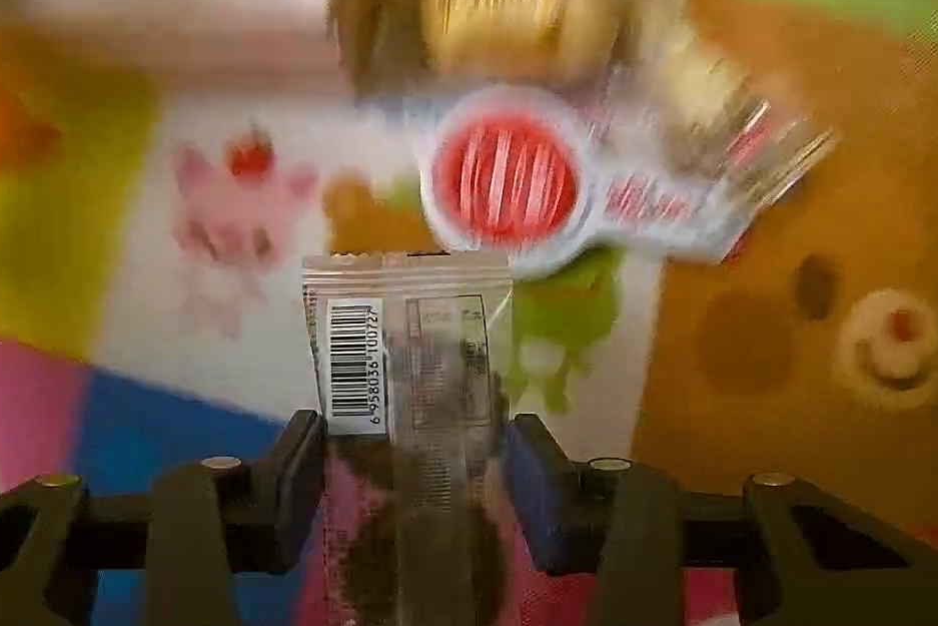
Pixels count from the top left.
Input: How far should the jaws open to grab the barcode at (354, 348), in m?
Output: about 0.011m
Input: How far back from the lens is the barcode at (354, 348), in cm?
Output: about 12.5cm
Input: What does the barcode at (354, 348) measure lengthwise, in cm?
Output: about 2.4cm
